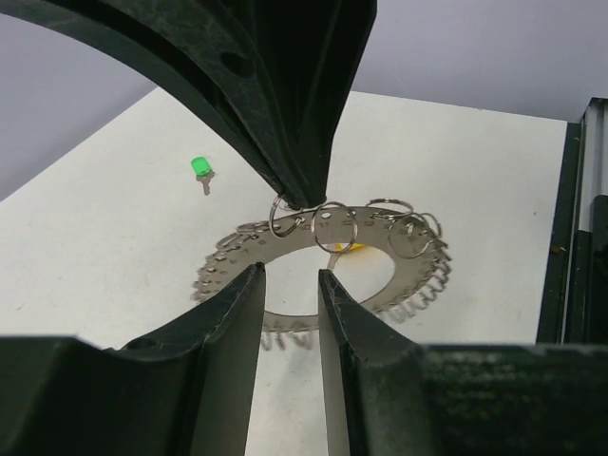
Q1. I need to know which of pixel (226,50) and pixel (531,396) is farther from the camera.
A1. I think pixel (226,50).

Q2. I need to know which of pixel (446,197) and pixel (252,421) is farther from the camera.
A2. I think pixel (446,197).

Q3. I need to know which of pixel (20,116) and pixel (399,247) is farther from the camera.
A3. I think pixel (20,116).

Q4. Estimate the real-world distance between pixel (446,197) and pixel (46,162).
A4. approx 0.610 m

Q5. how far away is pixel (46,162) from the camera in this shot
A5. 0.597 m.

